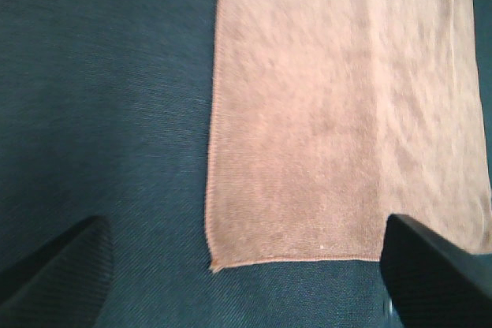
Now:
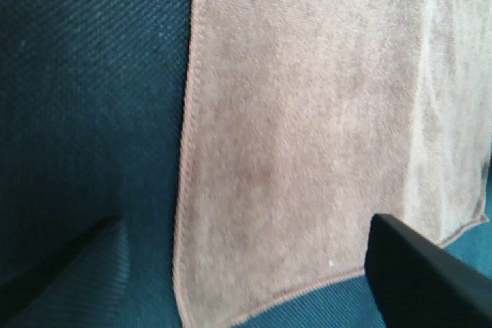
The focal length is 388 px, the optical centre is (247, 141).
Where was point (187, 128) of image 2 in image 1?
[211, 145]
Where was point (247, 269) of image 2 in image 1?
[254, 234]
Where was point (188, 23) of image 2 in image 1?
[211, 94]
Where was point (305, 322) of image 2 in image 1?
[304, 287]
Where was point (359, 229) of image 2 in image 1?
[345, 228]
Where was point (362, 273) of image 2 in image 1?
[352, 259]
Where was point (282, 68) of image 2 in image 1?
[269, 116]
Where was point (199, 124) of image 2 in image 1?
[218, 144]
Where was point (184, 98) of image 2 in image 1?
[209, 130]
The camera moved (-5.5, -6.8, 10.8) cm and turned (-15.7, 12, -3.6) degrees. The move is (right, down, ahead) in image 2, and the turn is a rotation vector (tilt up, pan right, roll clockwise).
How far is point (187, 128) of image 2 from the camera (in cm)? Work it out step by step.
Same point in image 1: (211, 145)
Lens distortion: small
With the camera's turn undone = (211, 145) rotated by (15.7, -12, 3.6) degrees = (126, 28)
Shift in y = 28 - 128 = -100 px
Pixels from centre = 28 - 141 = -113 px
Depth = (focal length * move down - pixels from centre * move ahead) / shift = (388 * (-6.8) - (-113) * 10.8) / (-100) = (-2638.4 - (-1220.4)) / (-100) = -1418 / (-100) = 14.2 cm
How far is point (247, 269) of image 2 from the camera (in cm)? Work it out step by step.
Same point in image 1: (254, 234)
Lens distortion: small
With the camera's turn undone = (254, 234) rotated by (15.7, -12, 3.6) degrees = (170, 124)
Shift in y = 124 - 269 = -145 px
Pixels from centre = 124 - 141 = -17 px
Depth = (focal length * move down - pixels from centre * move ahead) / shift = (388 * (-6.8) - (-17) * 10.8) / (-145) = (-2638.4 - (-183.6)) / (-145) = -2454.8 / (-145) = 16.9 cm
